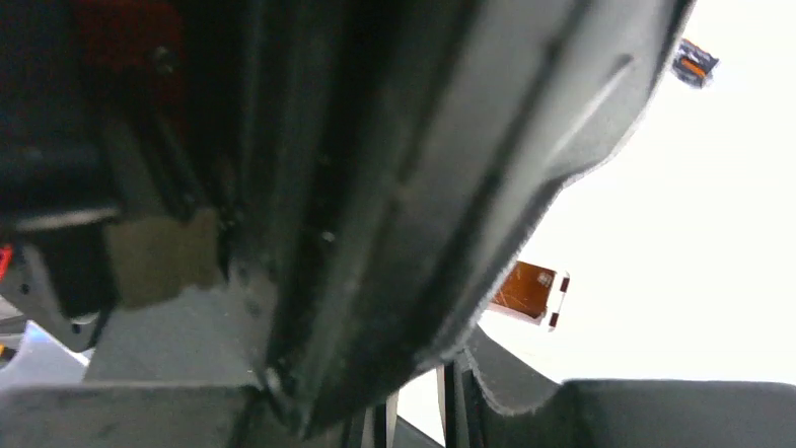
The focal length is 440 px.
[request] Please report the distance between the fingertips and the small dark battery at 694,63. Give it in mm. Just the number.
[reply] 127
